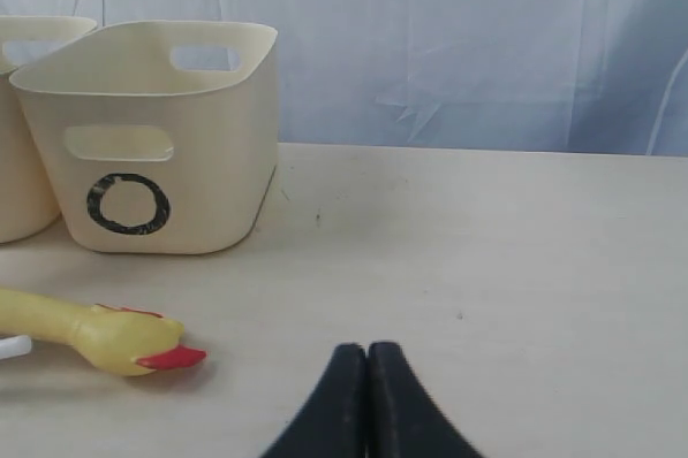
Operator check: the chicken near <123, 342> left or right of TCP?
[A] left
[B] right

A

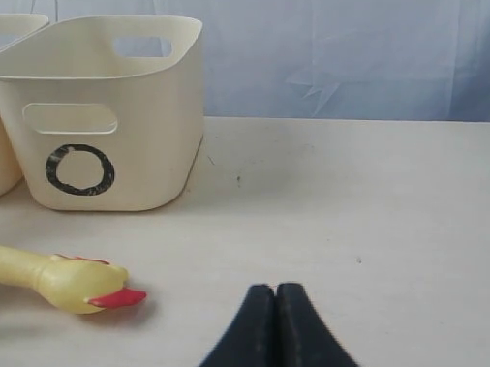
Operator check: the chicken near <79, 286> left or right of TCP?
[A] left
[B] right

A

